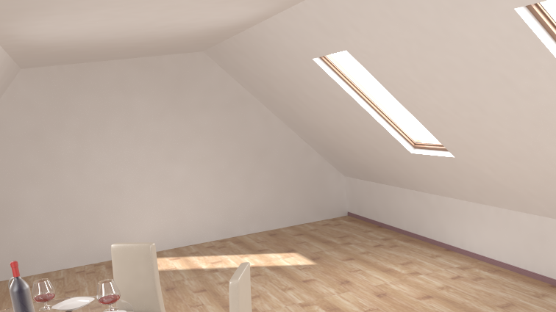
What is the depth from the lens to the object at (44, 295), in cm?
410.9
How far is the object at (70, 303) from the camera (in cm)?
409.4
